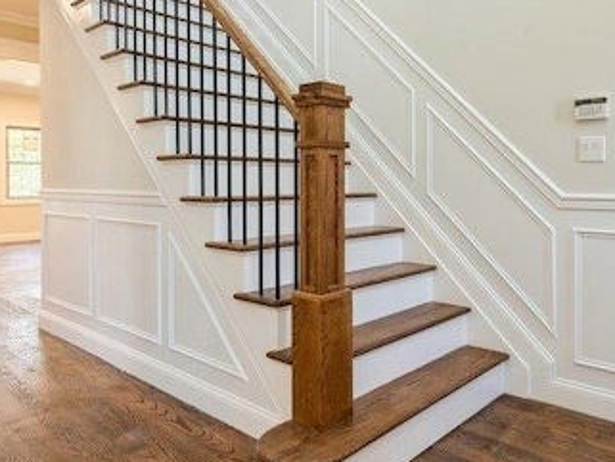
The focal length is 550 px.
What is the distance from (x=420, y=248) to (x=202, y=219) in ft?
3.69

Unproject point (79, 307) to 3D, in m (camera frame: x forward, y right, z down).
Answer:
(3.74, -1.35, 0.44)

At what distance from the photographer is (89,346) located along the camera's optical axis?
3640mm

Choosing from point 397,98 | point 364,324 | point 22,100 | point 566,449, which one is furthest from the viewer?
point 22,100

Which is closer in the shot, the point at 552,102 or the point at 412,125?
the point at 552,102

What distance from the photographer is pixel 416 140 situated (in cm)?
288

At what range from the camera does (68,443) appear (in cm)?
247

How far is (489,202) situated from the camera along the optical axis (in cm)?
258

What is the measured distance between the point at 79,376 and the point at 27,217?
8098 mm

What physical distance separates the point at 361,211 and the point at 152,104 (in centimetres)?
122

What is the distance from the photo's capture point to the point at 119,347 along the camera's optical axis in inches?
131

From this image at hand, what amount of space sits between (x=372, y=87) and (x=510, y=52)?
2.92 ft

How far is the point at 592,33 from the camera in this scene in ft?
7.00

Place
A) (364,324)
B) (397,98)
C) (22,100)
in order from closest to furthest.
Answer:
(364,324) < (397,98) < (22,100)

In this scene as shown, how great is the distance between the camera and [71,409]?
2813 mm

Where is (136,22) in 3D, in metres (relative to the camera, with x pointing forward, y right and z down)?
(3.59, -1.05, -1.33)

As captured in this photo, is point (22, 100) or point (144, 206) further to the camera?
point (22, 100)

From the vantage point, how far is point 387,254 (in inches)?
114

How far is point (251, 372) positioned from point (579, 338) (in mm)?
1420

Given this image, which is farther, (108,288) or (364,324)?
(108,288)

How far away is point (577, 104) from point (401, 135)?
3.30 ft

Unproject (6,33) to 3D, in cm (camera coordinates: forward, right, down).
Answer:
(527, -262, -179)

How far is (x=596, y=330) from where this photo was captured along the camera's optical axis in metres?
2.27
